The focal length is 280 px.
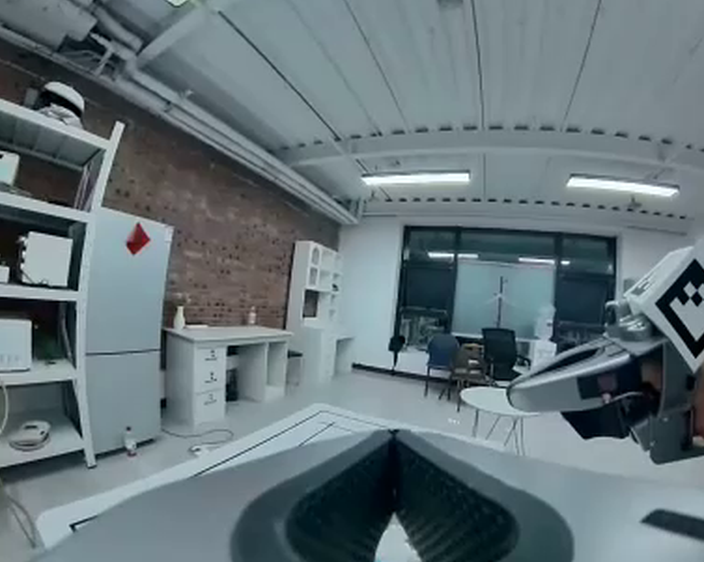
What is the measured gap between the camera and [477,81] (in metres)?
1.80

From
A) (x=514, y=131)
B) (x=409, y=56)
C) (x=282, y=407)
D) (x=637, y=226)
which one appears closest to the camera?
(x=409, y=56)

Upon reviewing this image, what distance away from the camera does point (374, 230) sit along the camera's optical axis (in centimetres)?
478.7

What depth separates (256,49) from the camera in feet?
5.86

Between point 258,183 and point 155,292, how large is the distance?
202.6 cm

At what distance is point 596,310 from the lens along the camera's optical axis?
3.43m

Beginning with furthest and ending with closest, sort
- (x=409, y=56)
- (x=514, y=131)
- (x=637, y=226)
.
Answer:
(x=637, y=226) → (x=514, y=131) → (x=409, y=56)

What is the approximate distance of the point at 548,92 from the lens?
166.9 centimetres

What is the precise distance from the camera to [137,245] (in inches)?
63.14

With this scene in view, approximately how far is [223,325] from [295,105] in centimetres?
237.3

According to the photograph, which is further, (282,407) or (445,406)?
(445,406)

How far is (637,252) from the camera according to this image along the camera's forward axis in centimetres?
302.1

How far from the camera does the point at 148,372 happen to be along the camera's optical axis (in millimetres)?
1670

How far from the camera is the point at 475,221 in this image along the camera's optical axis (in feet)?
13.84

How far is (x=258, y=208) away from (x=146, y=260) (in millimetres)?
1866

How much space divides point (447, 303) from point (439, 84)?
3280 millimetres

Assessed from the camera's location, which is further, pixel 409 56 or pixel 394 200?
pixel 394 200

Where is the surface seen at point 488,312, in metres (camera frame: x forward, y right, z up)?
(4.152, 2.170, -0.499)

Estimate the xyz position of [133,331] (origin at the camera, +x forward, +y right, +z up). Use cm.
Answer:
(159.2, -141.1, -30.4)

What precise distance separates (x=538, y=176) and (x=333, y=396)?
12.138ft

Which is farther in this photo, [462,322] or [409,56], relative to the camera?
[462,322]

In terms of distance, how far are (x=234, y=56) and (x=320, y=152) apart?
141.9 cm

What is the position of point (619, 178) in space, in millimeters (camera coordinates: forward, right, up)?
(1927, 2501, 1035)
